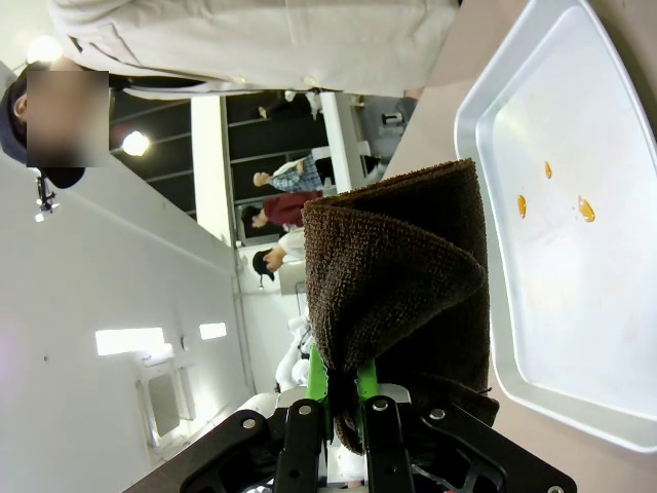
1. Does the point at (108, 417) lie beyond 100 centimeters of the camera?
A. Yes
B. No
A
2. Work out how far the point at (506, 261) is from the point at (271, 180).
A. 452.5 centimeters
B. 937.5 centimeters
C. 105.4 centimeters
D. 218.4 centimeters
A
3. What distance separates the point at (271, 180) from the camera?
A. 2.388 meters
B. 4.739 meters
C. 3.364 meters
B
